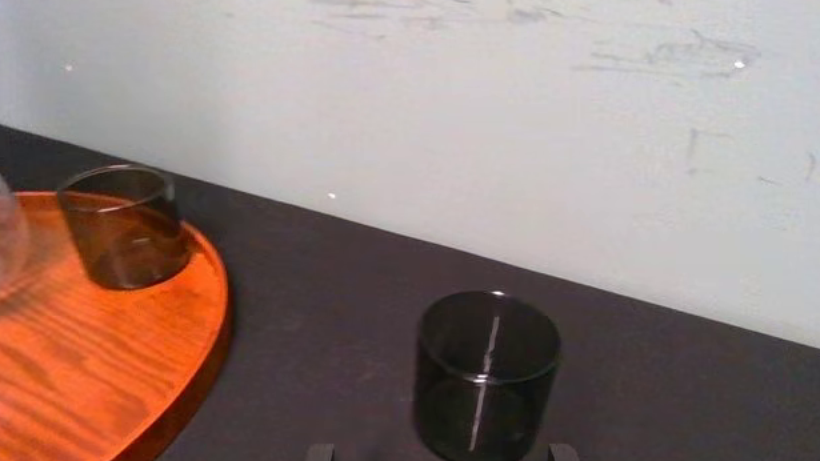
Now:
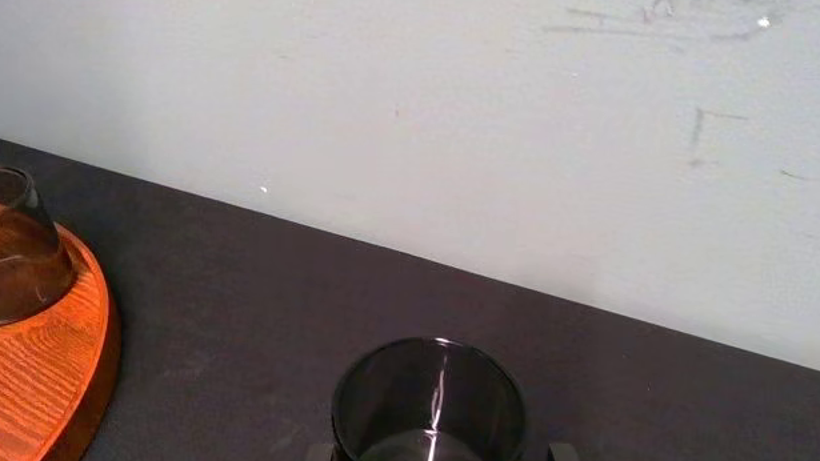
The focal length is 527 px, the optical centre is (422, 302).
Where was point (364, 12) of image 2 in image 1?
[432, 53]
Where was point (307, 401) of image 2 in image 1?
[383, 350]
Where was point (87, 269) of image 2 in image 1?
[200, 250]
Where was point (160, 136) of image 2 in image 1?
[249, 150]
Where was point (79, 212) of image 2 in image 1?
[180, 211]
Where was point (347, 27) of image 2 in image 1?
[417, 64]
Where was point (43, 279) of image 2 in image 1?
[165, 256]
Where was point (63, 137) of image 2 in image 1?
[162, 152]
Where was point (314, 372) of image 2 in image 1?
[386, 330]
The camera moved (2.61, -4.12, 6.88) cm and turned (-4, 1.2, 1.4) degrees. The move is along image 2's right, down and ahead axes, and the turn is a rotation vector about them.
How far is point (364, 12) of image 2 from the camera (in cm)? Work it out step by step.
Same point in image 1: (432, 53)
Lens distortion: small
Without the rotation = (432, 53) rotated by (4, -1.2, -1.4) degrees = (414, 6)
Disparity in x = 414 - 364 = 50 px
Pixels from centre = 414 - 422 = -8 px
Depth = (focal length * move right - pixels from centre * move ahead) / disparity = (527 * 2.61 - (-8) * 6.88) / 50 = (1375.47 - (-55.04)) / 50 = 1430.51 / 50 = 28.6 cm
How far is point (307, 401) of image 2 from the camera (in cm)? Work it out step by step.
Same point in image 1: (383, 350)
Lens distortion: small
Without the rotation = (383, 350) rotated by (4, -1.2, -1.4) degrees = (373, 314)
Disparity in y = 314 - 401 = -87 px
Pixels from centre = 314 - 302 = 12 px
Depth = (focal length * move down - pixels from centre * move ahead) / disparity = (527 * (-4.12) - 12 * 6.88) / (-87) = (-2171.24 - 82.56) / (-87) = -2253.8 / (-87) = 25.9 cm
